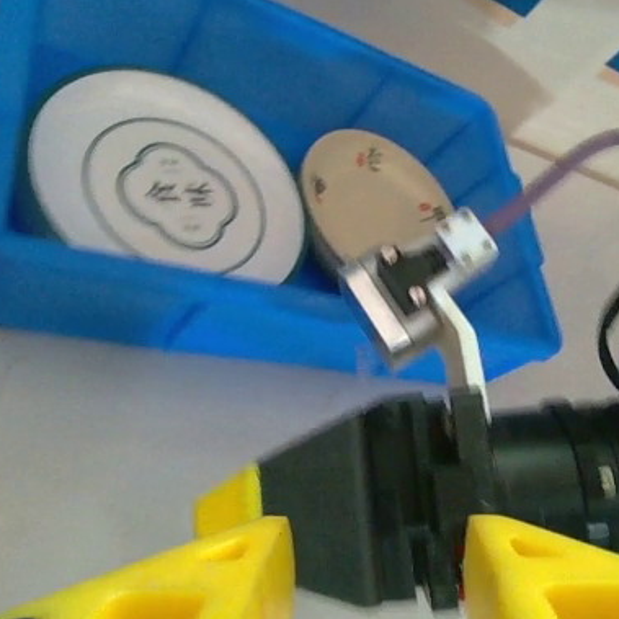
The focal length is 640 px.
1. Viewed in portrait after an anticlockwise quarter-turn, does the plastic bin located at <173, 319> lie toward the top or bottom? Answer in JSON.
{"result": "bottom"}
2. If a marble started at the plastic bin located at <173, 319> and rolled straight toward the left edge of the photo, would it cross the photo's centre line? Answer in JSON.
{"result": "no"}
